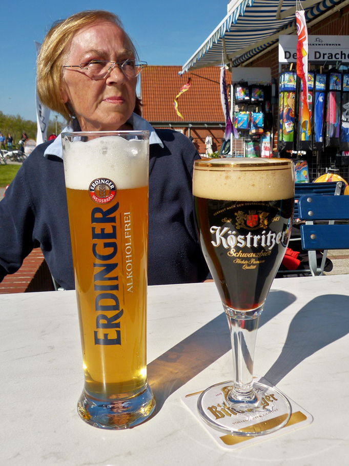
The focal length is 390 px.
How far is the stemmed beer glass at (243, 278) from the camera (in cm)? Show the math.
Edges: (245, 157), (245, 436)
Real size: about 39.6 cm
Size in the image = 436 - 157 = 279 px
Depth = focal length * real size / size in the image = 390 * 39.6 / 279 = 55.4 cm
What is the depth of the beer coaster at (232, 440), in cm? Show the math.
Edges: (186, 406), (313, 418)
Real size: about 17.7 cm
Size in the image = sqrt((313 - 186)^2 + (418 - 406)^2) = 128 px
Depth = focal length * real size / size in the image = 390 * 17.7 / 128 = 53.9 cm
